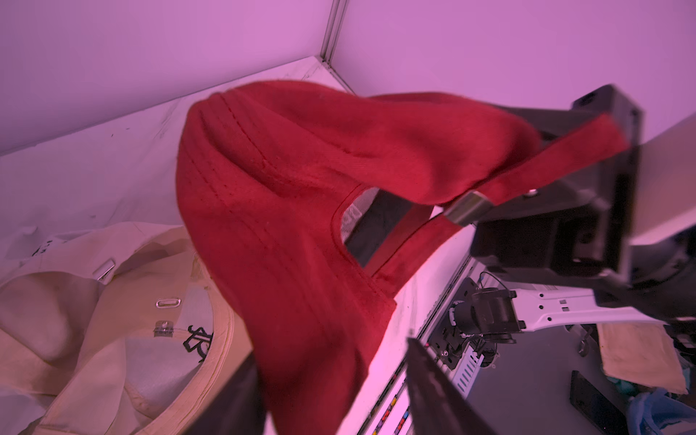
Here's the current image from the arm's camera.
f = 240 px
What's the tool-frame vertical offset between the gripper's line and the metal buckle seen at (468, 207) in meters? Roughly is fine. up by 0.03
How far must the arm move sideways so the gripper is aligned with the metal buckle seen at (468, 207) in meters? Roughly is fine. right by 0.06
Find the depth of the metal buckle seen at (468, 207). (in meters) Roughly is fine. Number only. 0.13
